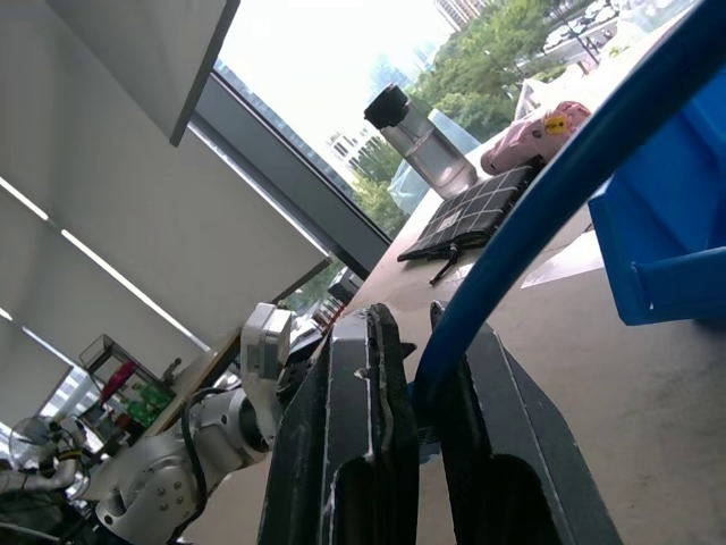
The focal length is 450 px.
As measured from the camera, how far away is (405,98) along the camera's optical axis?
64.4 centimetres

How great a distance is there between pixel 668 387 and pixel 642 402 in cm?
1.3

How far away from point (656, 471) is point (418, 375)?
0.542 ft

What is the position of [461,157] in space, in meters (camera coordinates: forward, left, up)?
(0.685, -0.158, 0.176)

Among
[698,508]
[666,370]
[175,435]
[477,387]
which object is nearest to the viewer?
[477,387]

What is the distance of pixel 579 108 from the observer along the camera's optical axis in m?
0.454

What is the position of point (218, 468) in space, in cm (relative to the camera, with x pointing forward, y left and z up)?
(37.2, 11.7, -16.4)

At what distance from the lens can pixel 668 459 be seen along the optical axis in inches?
7.03

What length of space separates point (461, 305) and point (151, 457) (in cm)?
38.5

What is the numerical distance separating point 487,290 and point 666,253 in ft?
0.690

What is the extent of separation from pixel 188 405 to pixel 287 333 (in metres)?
0.131

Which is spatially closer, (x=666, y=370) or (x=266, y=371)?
(x=666, y=370)

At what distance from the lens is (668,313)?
199mm

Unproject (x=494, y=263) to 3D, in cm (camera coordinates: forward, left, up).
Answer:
(5.8, -1.8, 0.1)

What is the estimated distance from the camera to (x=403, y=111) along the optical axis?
645mm

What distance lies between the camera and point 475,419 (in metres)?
0.063

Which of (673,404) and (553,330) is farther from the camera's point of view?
(553,330)

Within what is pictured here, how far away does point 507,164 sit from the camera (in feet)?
1.873

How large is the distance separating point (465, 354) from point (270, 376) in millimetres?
284

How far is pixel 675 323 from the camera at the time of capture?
0.722ft

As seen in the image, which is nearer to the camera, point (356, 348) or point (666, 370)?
point (356, 348)

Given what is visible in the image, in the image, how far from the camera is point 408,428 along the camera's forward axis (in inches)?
2.45

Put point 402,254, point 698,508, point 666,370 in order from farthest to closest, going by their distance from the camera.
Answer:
point 402,254 → point 666,370 → point 698,508
